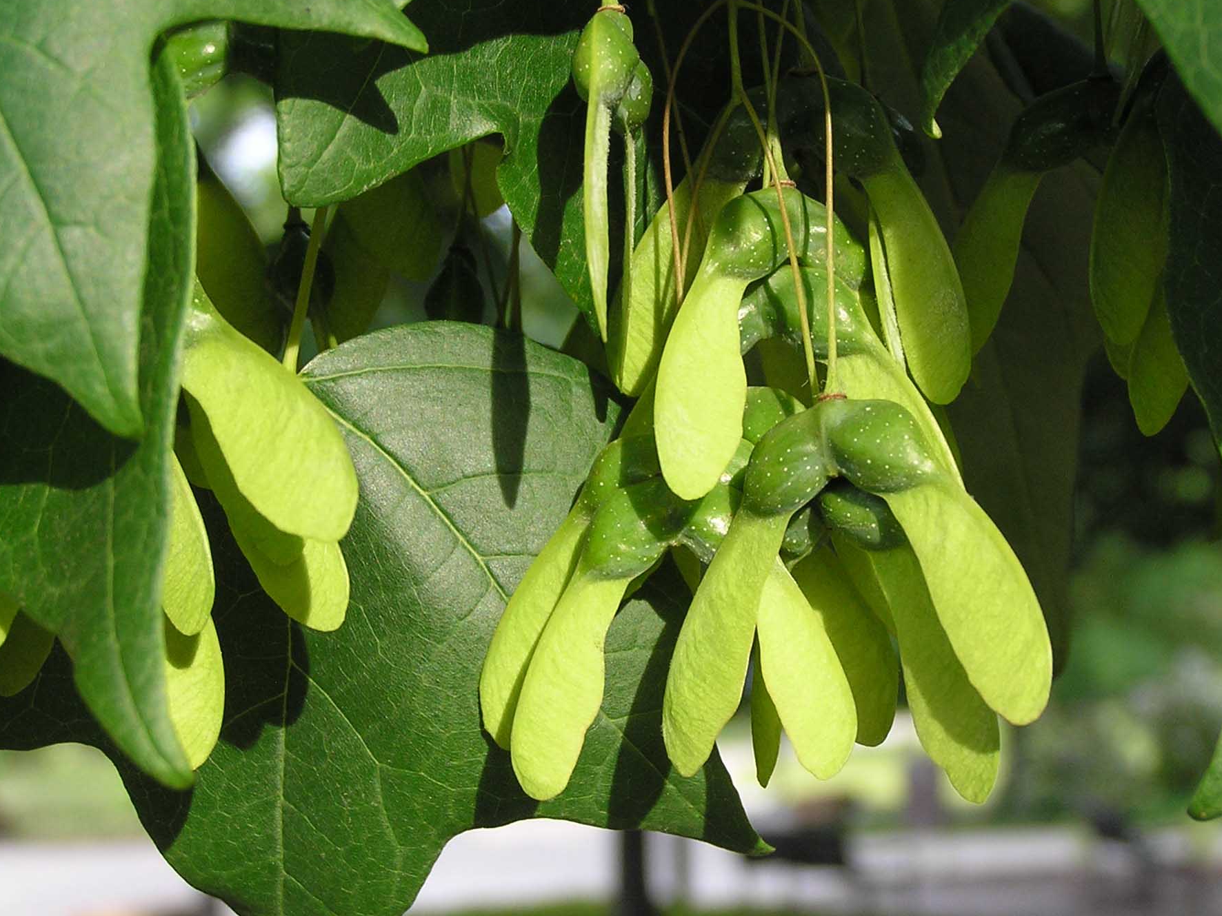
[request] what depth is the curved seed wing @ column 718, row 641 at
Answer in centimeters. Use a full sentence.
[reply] The camera sees the curved seed wing @ column 718, row 641 at a depth of 20.9 cm.
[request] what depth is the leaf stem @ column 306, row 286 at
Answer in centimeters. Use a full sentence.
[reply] The camera sees the leaf stem @ column 306, row 286 at a depth of 24.7 cm.
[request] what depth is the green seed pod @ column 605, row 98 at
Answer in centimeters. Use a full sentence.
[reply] The camera sees the green seed pod @ column 605, row 98 at a depth of 22.0 cm.
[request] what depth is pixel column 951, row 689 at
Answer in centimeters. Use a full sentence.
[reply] The camera sees pixel column 951, row 689 at a depth of 21.3 cm.
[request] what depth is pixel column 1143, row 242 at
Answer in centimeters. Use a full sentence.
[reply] The camera sees pixel column 1143, row 242 at a depth of 22.9 cm.
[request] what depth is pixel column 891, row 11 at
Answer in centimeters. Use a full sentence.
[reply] The camera sees pixel column 891, row 11 at a depth of 33.5 cm.
